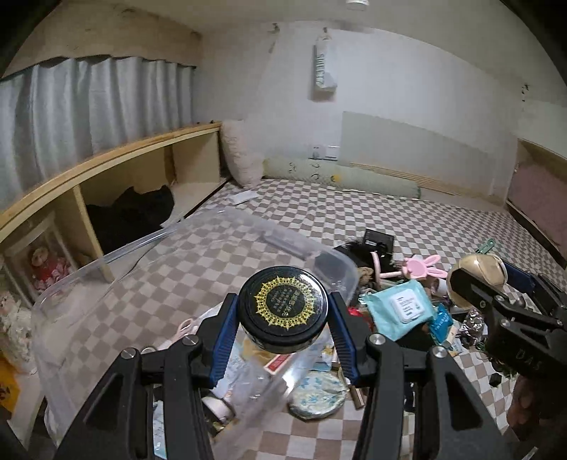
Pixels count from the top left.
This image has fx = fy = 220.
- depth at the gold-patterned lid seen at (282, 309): 4.1 inches
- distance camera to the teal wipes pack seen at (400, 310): 13.4 inches
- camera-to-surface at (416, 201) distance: 38.9 inches
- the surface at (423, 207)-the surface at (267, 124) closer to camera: the surface at (423, 207)
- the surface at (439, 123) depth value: 34.2 inches
